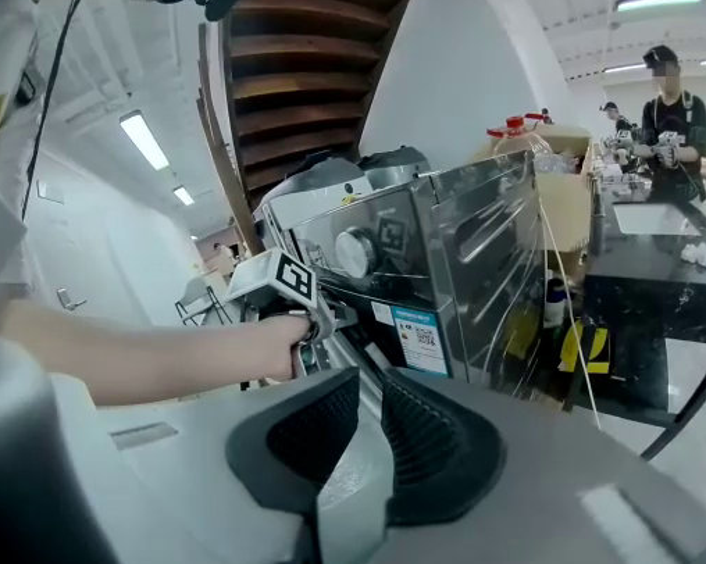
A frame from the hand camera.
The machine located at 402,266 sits 0.7 ft from the camera.
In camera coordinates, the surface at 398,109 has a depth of 4.3 ft.
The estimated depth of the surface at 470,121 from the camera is 3.4 ft.
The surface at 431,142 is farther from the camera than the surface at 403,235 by 3.6 ft.
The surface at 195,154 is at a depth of 7.8 ft.
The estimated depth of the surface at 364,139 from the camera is 5.7 ft.
